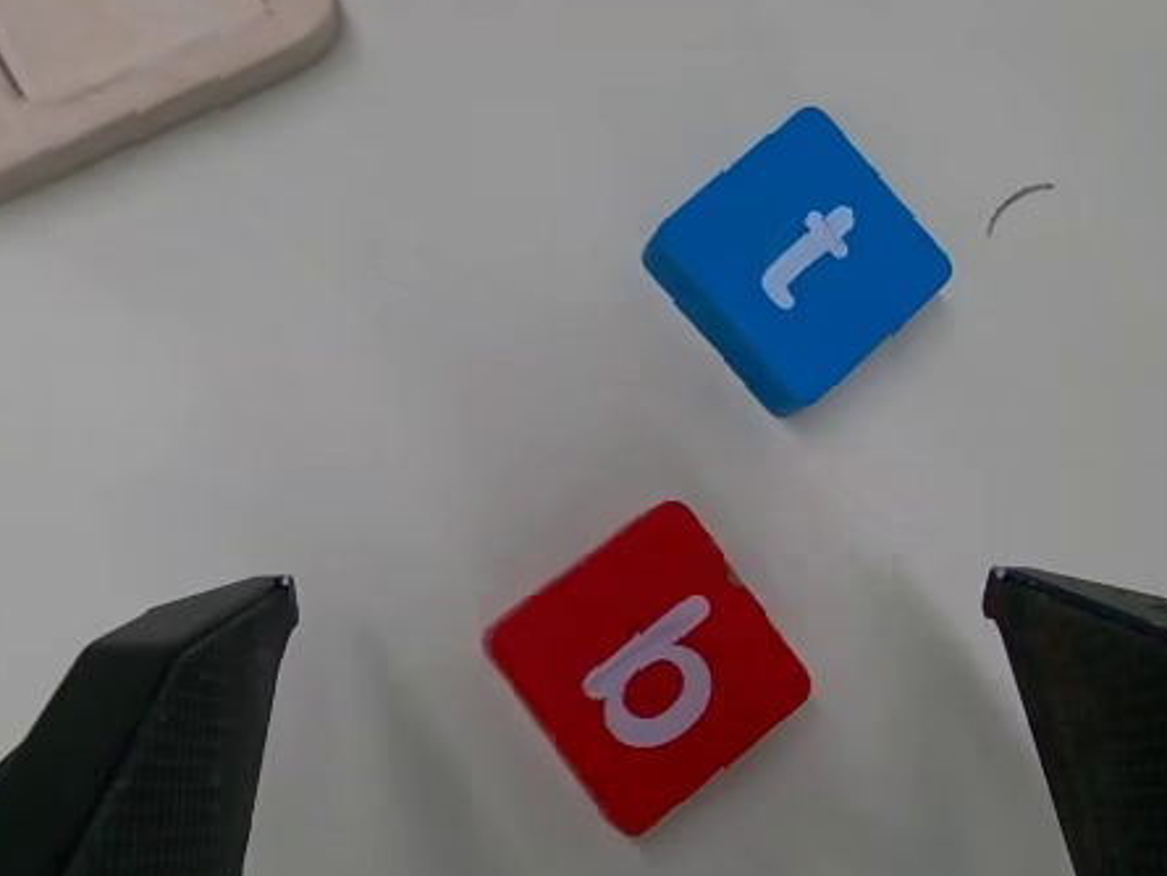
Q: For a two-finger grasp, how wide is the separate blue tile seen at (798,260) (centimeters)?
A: about 3 cm
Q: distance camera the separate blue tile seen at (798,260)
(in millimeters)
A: about 140 mm
